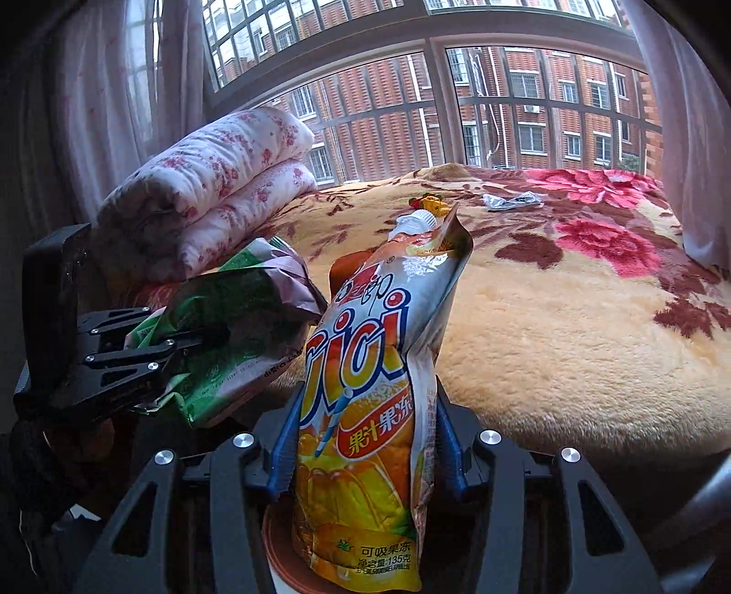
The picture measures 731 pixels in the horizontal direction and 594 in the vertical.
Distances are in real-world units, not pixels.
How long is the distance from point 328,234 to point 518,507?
0.50 meters

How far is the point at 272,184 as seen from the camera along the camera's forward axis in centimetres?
65.3

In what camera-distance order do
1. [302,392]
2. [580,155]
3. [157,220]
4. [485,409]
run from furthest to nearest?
[580,155], [157,220], [485,409], [302,392]

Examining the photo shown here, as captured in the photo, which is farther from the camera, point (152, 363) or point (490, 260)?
point (490, 260)

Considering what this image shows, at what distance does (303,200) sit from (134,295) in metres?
0.50

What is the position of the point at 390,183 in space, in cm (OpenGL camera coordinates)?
(6.0, 35.5, -68.7)

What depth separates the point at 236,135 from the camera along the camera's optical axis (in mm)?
534

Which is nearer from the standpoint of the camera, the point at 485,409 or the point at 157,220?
the point at 485,409

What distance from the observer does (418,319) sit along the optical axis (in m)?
0.10

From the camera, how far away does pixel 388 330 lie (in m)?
0.09

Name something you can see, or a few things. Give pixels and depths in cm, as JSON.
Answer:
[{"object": "orange jelly pouch", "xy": [366, 366], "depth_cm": 9.0}]

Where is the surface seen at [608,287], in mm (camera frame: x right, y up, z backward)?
(288, 36, -243)

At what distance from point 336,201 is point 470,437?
680mm

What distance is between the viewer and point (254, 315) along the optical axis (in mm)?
178

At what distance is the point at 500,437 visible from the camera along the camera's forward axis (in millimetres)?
73

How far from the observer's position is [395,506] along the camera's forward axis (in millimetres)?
72

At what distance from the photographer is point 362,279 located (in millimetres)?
114
